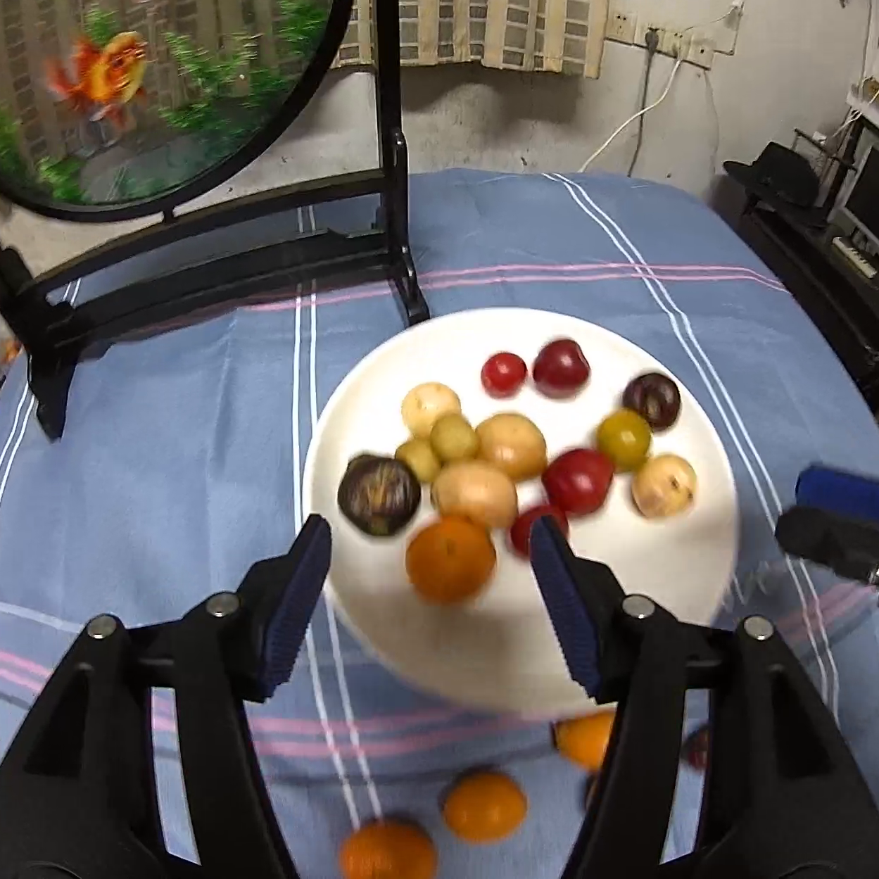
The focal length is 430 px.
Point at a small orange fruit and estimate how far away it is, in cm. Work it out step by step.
Position in the image: (450, 559)
Opposite edges: (409, 580), (490, 541)
Apparent size = sqrt((490 - 409)**2 + (580 - 541)**2) = 90 px
Physical size ~ 4.4 cm
Distance from the camera = focal length * physical size / apparent size = 430 * 4.4 / 90 = 21.0 cm
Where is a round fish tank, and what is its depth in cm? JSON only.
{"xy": [200, 83], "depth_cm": 18.7}
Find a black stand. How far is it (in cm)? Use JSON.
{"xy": [270, 264], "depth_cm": 32.0}
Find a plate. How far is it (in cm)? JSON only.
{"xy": [489, 652], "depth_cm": 19.3}
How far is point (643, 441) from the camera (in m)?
0.23
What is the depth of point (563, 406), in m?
0.28
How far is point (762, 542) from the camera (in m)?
0.22
